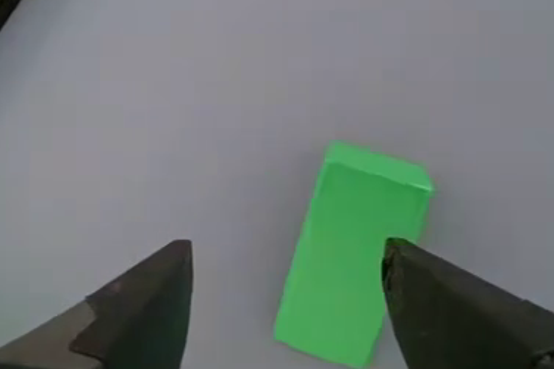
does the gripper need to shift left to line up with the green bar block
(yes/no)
no
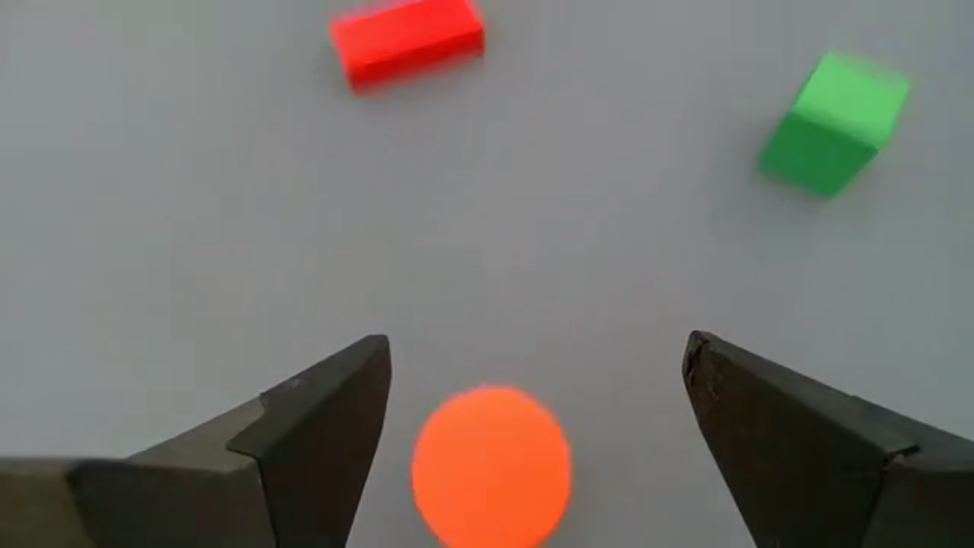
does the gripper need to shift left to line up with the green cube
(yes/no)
no
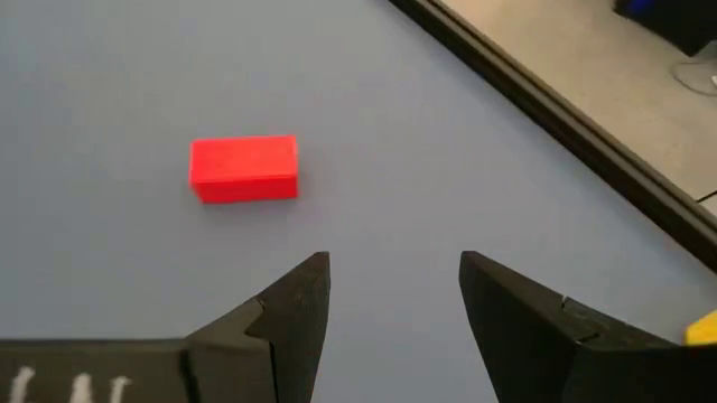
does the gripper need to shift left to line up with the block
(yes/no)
yes
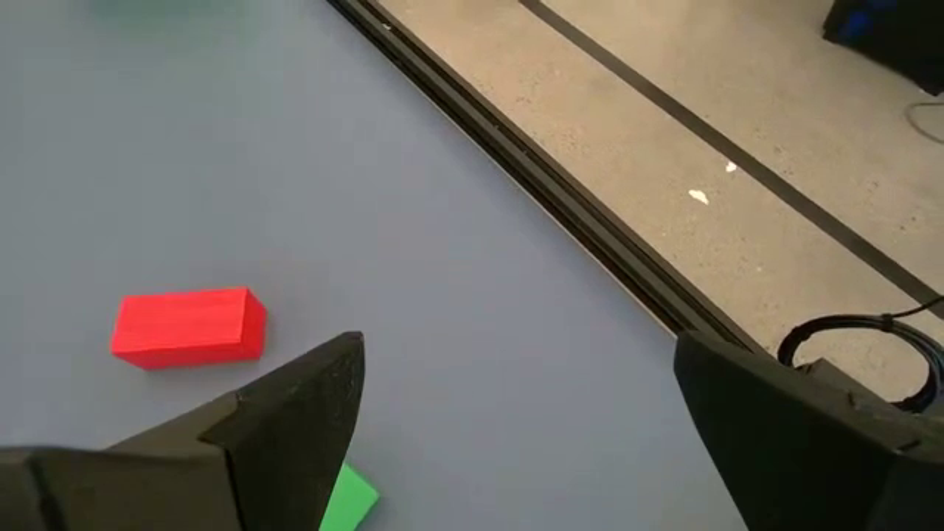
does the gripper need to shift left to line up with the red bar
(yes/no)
yes
